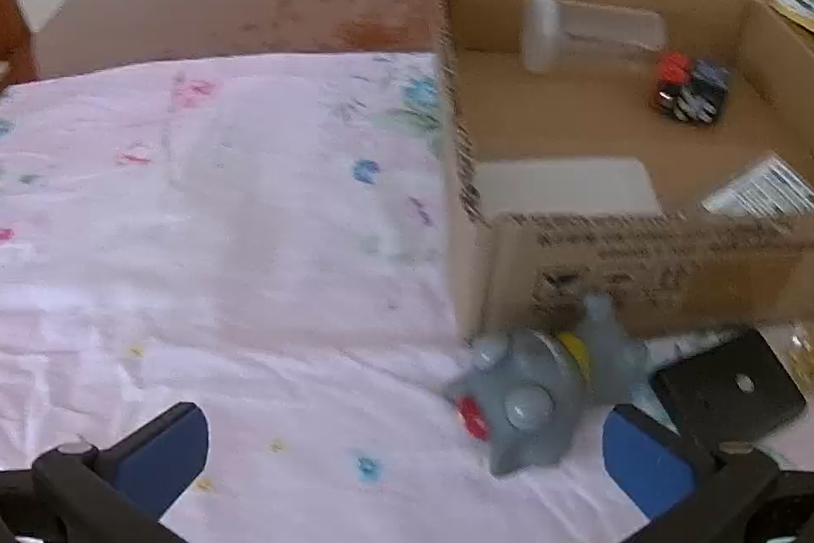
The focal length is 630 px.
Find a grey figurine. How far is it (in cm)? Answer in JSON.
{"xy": [522, 396], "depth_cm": 21.8}
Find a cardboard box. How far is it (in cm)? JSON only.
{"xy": [687, 267], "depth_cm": 24.1}
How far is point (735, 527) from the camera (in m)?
0.07
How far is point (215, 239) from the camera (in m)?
0.31
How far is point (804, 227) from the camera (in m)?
0.23
